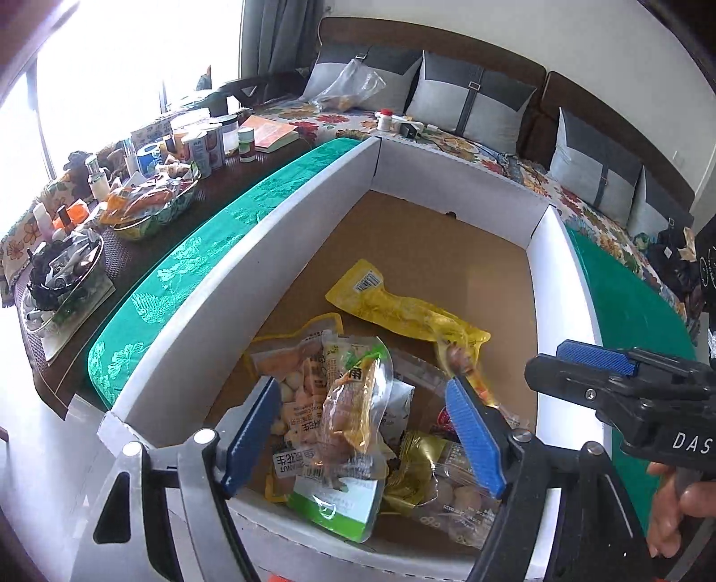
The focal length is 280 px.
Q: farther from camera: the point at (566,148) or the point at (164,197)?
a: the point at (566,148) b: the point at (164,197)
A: a
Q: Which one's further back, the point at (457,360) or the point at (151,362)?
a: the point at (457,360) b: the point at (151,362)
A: a
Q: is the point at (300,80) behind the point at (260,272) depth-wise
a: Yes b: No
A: a
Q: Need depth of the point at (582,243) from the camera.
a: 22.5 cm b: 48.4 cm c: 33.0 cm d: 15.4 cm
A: b
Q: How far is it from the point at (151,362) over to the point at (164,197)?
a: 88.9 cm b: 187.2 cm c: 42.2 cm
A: c
